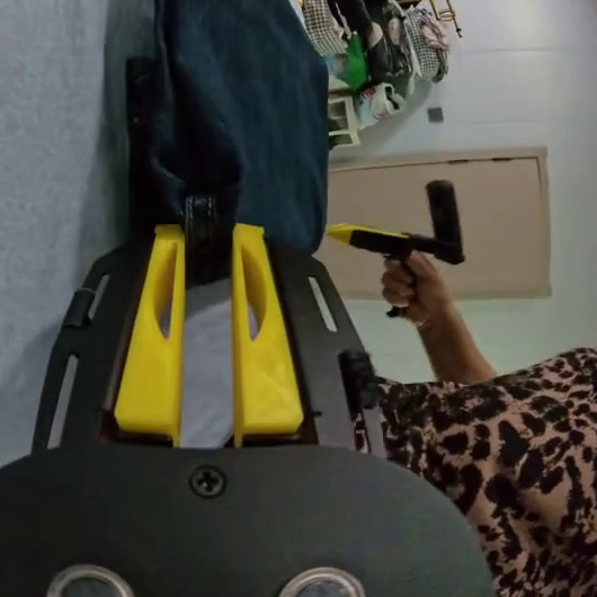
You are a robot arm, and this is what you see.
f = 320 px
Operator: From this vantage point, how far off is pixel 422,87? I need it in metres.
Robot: ~1.94 metres
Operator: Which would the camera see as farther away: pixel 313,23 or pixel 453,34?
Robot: pixel 453,34
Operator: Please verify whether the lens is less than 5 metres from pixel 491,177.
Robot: yep
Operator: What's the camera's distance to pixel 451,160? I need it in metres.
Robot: ~2.03 metres
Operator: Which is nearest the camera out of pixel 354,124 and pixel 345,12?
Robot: pixel 345,12
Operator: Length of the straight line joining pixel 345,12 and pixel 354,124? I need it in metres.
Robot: ~0.71 metres
